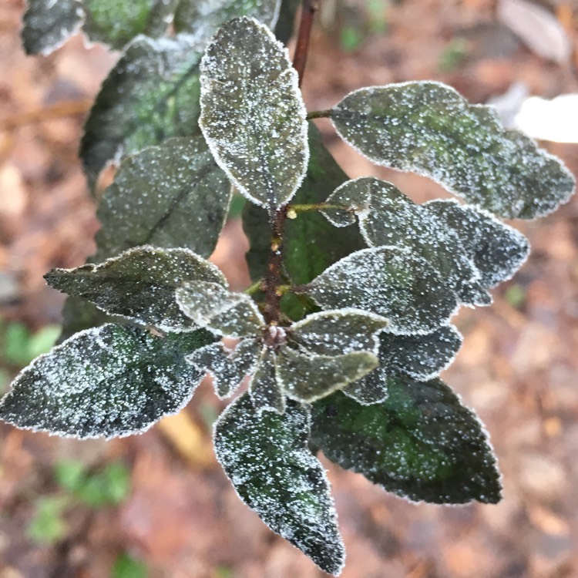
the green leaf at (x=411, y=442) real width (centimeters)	2.9
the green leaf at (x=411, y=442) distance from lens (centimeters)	23.1
